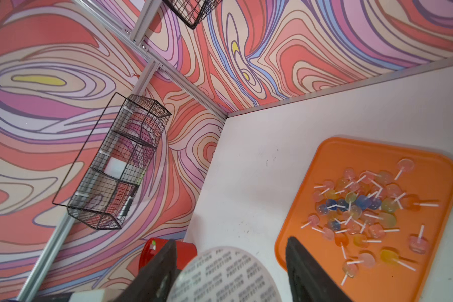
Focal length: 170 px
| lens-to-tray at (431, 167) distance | 28.5cm |
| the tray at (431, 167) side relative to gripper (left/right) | right |
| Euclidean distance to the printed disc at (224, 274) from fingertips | 1.6cm |
